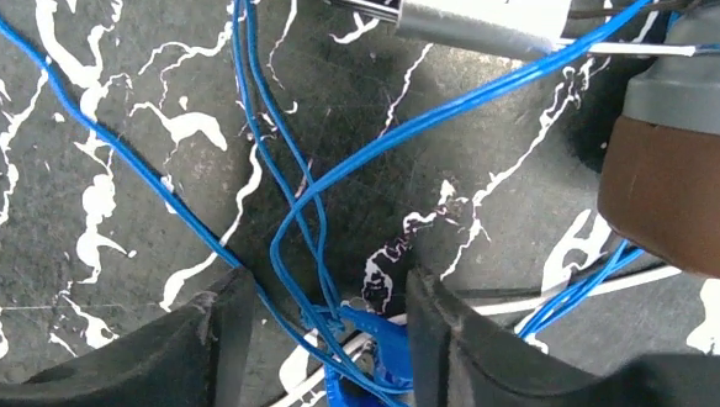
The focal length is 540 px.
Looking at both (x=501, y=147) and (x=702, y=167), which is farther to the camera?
(x=501, y=147)

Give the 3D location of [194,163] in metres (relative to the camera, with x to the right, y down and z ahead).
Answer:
(-0.043, -0.010, 0.139)

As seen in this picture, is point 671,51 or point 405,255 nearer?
point 671,51

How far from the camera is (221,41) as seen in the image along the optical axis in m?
0.127

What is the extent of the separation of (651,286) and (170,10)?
14.8 cm

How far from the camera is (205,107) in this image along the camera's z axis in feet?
0.438

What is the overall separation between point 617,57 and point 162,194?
0.120 m

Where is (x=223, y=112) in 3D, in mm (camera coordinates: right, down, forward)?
(-34, -23, 134)

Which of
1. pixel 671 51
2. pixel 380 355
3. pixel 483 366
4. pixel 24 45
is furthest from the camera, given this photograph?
pixel 380 355

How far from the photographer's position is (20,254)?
0.490ft

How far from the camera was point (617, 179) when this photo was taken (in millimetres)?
113

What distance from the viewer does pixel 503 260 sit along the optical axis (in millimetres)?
150

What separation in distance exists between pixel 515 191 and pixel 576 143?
19mm

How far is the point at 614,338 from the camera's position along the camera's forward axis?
6.28 inches

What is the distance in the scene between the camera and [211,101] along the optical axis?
133 mm

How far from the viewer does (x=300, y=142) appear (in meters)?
0.137

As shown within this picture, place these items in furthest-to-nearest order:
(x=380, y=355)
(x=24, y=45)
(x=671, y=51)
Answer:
1. (x=380, y=355)
2. (x=24, y=45)
3. (x=671, y=51)

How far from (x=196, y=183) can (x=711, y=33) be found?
0.384 feet

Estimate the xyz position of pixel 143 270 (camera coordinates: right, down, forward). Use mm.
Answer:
(-62, 19, 151)

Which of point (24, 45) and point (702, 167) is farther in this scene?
point (24, 45)

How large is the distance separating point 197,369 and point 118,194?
0.076 m

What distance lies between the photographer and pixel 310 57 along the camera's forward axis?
0.129 m

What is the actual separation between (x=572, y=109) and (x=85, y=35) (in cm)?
12.0
